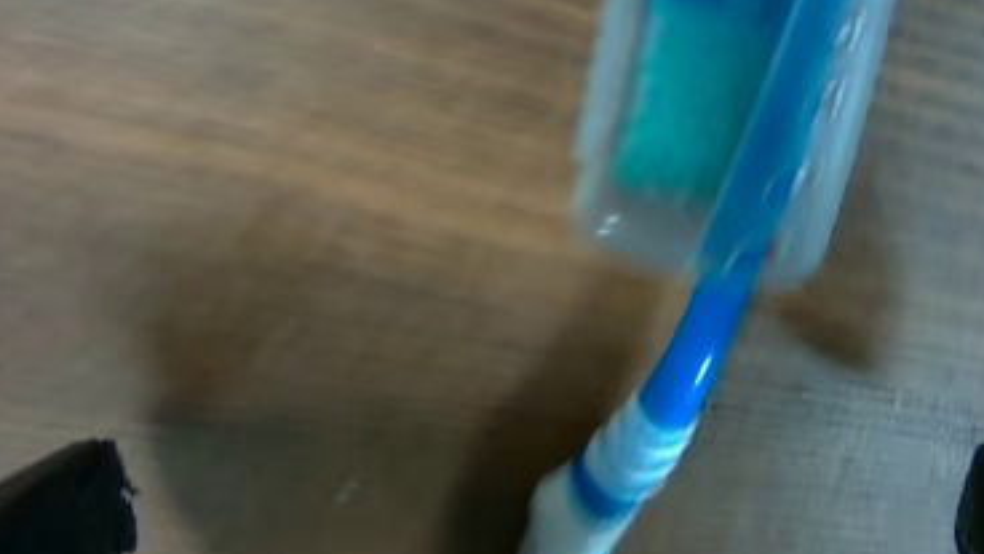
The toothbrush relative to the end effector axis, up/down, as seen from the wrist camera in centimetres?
0.8 cm down.
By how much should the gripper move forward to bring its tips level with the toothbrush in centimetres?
About 0.6 cm, forward only.
